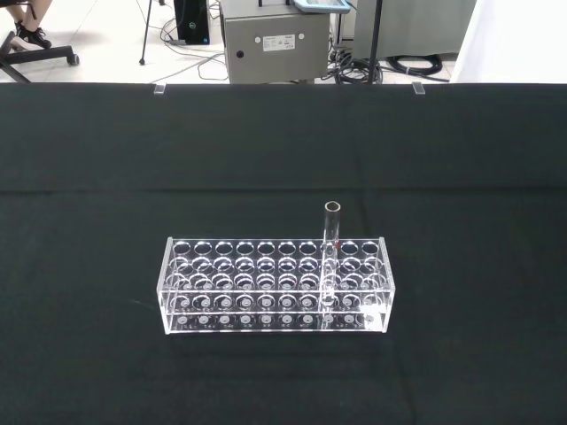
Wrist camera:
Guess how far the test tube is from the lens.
The photo places the test tube at a depth of 22.2 in.
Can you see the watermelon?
nope
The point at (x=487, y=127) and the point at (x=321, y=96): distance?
The point at (x=487, y=127) and the point at (x=321, y=96) sit about 12.0 in from each other.
